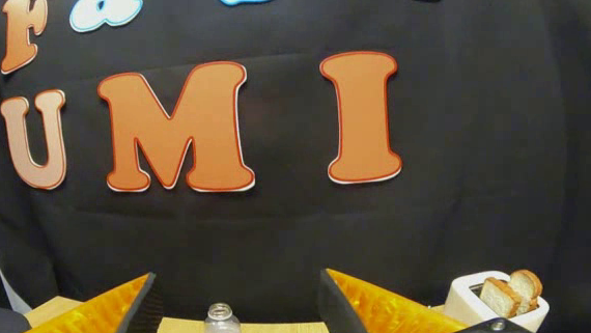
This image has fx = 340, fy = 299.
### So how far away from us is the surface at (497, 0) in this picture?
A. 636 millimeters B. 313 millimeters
A

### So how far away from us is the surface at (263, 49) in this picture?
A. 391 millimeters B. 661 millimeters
B

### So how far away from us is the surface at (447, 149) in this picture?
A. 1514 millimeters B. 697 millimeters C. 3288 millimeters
B

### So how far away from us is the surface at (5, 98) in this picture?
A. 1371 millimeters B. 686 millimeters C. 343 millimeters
B

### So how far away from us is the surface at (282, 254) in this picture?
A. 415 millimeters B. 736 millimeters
B

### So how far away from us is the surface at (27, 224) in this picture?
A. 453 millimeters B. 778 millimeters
B

